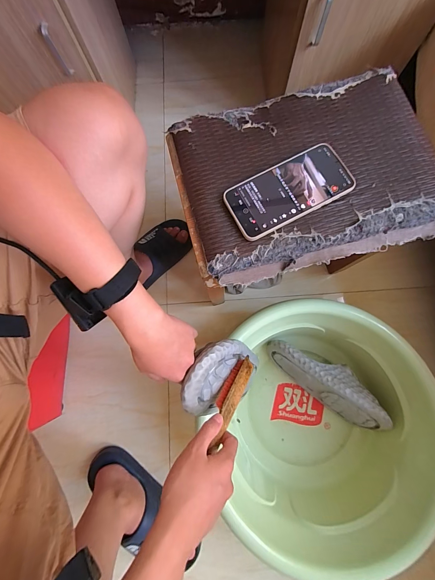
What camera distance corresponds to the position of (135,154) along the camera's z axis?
1.046 feet

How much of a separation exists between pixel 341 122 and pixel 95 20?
70.3 cm

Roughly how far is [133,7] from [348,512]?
67.06 inches

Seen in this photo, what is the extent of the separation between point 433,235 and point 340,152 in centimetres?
17.9

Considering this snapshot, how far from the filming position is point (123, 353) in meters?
0.741

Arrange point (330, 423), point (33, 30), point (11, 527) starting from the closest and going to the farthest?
point (11, 527)
point (33, 30)
point (330, 423)

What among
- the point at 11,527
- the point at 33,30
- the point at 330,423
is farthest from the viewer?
the point at 330,423

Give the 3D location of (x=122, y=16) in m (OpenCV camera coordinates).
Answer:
(-0.373, -1.080, 0.915)

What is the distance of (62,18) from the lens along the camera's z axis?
469 millimetres

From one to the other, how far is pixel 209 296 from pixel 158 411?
324 mm

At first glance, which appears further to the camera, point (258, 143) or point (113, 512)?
point (113, 512)

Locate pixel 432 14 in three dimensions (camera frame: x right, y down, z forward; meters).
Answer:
(0.458, -0.592, 0.508)

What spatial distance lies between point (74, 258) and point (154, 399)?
1.824 feet

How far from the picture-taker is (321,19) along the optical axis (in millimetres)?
504

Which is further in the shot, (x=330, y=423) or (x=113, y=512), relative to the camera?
(x=330, y=423)

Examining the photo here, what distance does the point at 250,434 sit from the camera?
68.7 centimetres

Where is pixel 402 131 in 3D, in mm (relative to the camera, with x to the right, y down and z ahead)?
(265, -229, 359)

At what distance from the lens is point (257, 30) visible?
96.3 cm

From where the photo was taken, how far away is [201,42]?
94.9 centimetres

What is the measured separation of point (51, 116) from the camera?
254 millimetres

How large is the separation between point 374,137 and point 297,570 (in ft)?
2.350

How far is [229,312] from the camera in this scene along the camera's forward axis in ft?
2.439

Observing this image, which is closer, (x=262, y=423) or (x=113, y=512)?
(x=113, y=512)
